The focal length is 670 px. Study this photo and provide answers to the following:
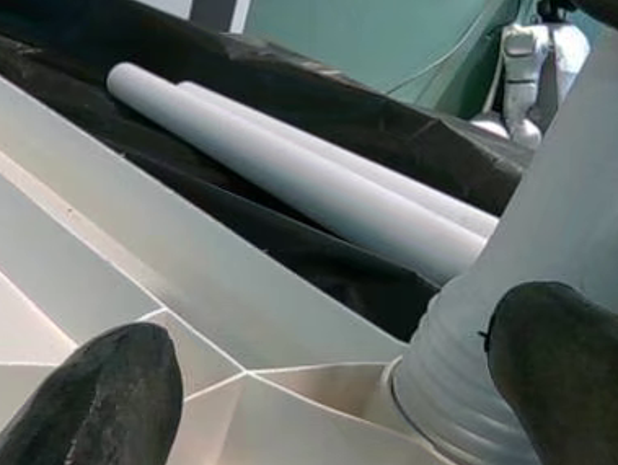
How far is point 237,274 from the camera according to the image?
0.727 ft

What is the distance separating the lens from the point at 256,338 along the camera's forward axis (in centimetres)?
21.2

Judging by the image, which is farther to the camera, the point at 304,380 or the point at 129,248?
the point at 129,248

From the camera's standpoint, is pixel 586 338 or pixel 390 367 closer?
pixel 586 338

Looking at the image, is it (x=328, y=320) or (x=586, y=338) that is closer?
(x=586, y=338)

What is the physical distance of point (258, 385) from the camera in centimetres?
15.6

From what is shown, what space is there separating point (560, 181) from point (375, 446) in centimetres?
7.2

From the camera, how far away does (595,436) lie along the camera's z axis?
0.074 meters

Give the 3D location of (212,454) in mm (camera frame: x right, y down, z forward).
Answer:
(-23, 53, 155)

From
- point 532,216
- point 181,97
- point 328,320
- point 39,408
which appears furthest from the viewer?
point 181,97

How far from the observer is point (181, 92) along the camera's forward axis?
1.310 ft

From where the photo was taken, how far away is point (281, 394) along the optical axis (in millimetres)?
155

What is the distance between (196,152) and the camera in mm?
375

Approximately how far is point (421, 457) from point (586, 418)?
8.3cm

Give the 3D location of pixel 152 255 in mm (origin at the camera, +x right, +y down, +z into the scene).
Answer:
(-58, 9, 244)

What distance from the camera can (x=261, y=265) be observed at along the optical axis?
218 mm

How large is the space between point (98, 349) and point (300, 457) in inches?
3.32

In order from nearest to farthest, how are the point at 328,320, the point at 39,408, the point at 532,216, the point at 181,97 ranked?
the point at 39,408 → the point at 532,216 → the point at 328,320 → the point at 181,97

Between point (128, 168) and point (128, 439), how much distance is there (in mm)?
193

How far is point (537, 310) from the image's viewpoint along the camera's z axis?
0.312 feet

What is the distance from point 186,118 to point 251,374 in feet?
0.818

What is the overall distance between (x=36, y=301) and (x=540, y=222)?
150 mm

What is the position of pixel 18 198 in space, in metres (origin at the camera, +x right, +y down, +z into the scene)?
(-0.094, -0.011, 0.210)
